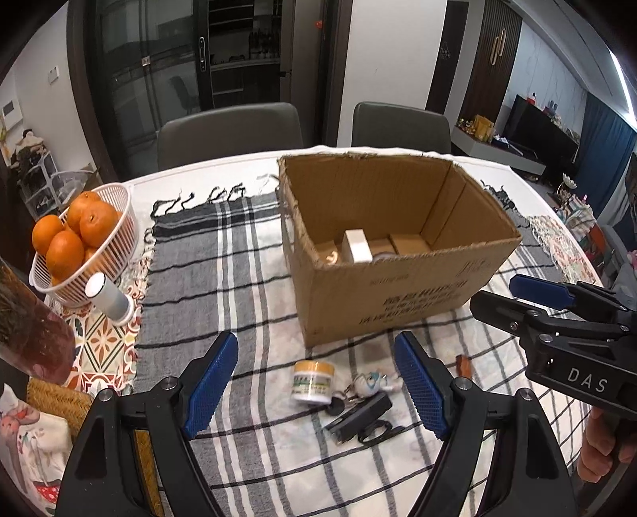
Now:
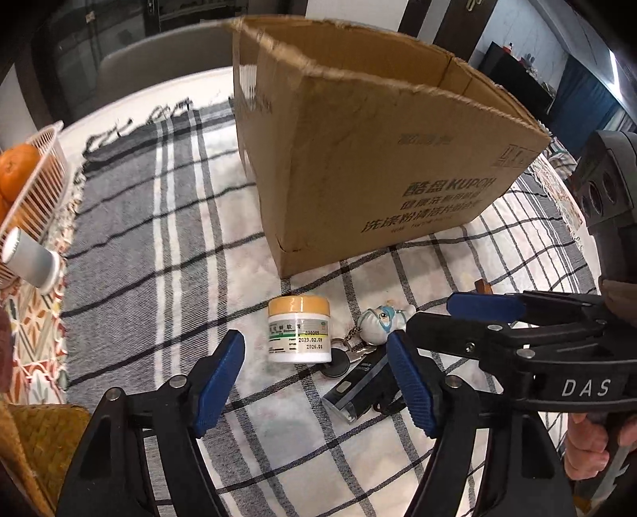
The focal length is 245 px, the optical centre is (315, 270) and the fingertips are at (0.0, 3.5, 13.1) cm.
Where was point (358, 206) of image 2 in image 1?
[353, 313]
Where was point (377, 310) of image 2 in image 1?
[367, 375]
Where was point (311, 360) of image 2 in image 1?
[317, 400]
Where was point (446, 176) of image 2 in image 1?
[416, 290]
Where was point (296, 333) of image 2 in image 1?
[310, 383]
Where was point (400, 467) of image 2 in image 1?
[374, 487]
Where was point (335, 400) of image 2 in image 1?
[330, 428]
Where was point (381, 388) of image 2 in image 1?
[364, 424]
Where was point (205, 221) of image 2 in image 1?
[256, 300]
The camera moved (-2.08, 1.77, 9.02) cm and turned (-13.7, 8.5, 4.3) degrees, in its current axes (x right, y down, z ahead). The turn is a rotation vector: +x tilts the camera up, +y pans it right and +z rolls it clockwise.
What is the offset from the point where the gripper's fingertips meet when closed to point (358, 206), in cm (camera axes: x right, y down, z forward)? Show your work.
Same point in image 1: (353, 313)
Lens distortion: too large to triangulate
Depth by eye ≈ 12.2 cm
Right of the camera = (x − centre x) × depth ÷ focal length = (358 − 315) × 12.2 ÷ 245 = 2.1 cm
Down from the camera = (y − centre y) × depth ÷ focal length = (206 − 270) × 12.2 ÷ 245 = -3.2 cm
From the fingertips = (right, down, depth) − fingertips = (2.1, -3.2, 12.2) − (0.0, 3.5, 13.1) = (2.1, -6.7, -0.9) cm
Between the fingers? no
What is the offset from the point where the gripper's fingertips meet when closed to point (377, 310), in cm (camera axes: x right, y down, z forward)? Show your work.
Same point in image 1: (367, 375)
Lens distortion: too large to triangulate
Depth by eye ≈ 16.5 cm
Right of the camera ≈ 4.3 cm
Down from the camera ≈ 2.8 cm
From the fingertips = (right, down, depth) − fingertips = (4.3, 2.8, 16.5) − (0.0, 3.5, 13.1) = (4.3, -0.7, 3.4) cm
Between the fingers? no
